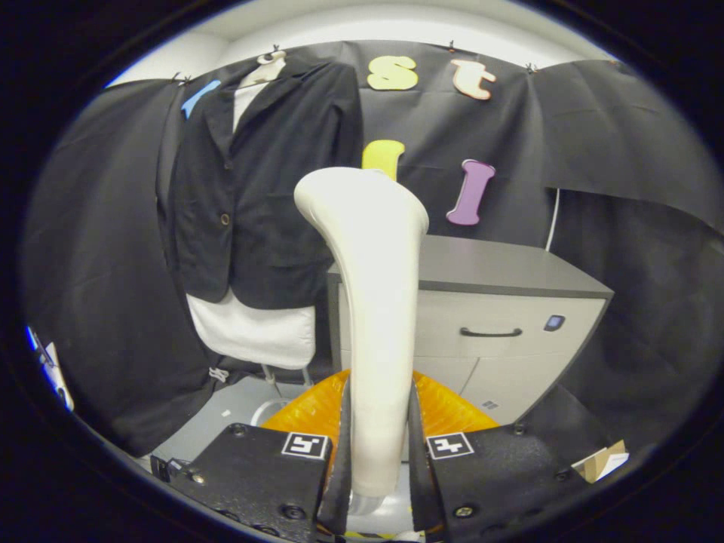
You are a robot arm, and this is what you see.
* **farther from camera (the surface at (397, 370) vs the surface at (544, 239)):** surface at (544, 239)
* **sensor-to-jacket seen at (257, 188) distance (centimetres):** 44
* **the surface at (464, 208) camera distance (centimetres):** 90
